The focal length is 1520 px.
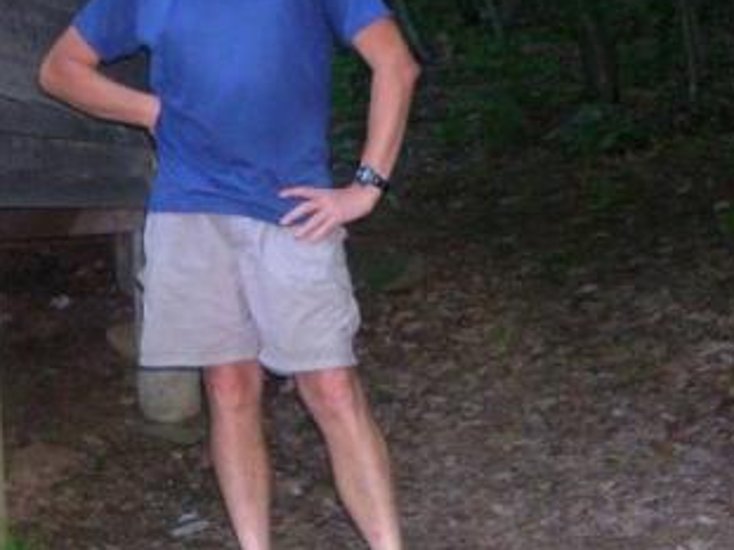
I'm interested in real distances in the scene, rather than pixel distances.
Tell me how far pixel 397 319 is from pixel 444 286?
1.56ft

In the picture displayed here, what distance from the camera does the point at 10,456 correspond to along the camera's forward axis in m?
5.94

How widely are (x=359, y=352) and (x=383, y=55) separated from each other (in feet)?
12.9

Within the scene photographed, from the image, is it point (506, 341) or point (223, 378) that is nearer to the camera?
point (223, 378)

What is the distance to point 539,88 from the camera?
13.0 m

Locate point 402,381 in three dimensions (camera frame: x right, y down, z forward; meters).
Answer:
(0.17, 0.51, 7.31)

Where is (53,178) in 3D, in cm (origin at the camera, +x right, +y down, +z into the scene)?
(-120, -37, 573)

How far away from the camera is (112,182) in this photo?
6286mm

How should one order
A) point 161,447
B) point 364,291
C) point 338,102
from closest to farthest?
point 161,447, point 364,291, point 338,102

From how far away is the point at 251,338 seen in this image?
409cm

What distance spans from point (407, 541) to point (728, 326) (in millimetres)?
2278

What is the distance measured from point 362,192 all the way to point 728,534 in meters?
2.00

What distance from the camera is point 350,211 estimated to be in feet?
12.8

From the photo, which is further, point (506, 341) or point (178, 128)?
point (506, 341)

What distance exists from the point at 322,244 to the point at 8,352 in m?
4.13

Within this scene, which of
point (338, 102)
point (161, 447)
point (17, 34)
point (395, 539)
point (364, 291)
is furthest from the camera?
point (338, 102)

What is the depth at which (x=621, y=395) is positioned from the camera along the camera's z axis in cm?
666

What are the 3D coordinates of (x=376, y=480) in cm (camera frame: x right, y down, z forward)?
(2, 54, 401)

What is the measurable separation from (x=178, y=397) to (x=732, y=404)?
93.5 inches

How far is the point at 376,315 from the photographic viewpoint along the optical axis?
8193 millimetres

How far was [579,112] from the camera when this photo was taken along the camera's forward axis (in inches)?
450

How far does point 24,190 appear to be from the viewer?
215 inches
